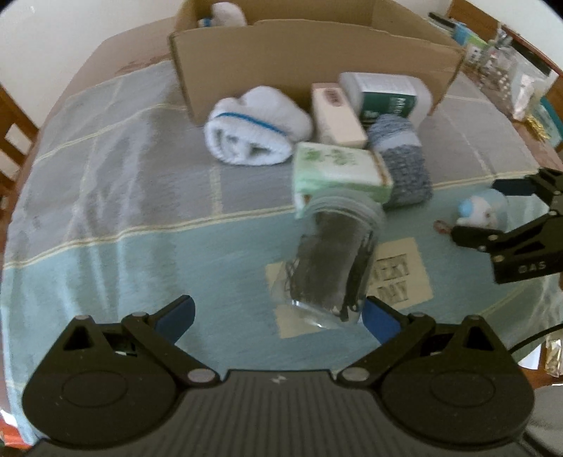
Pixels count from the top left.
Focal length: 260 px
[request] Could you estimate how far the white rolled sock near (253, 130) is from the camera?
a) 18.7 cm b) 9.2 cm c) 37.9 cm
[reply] a)
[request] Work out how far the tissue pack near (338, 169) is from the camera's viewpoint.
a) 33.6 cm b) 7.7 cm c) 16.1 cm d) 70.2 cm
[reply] c)
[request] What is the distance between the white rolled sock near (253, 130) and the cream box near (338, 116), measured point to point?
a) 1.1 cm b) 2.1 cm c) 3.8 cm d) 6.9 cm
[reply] d)
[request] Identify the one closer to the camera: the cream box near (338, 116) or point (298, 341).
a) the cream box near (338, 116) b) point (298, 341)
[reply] b)
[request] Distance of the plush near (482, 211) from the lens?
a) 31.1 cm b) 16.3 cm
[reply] b)
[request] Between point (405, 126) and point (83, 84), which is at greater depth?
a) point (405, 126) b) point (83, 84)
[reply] b)
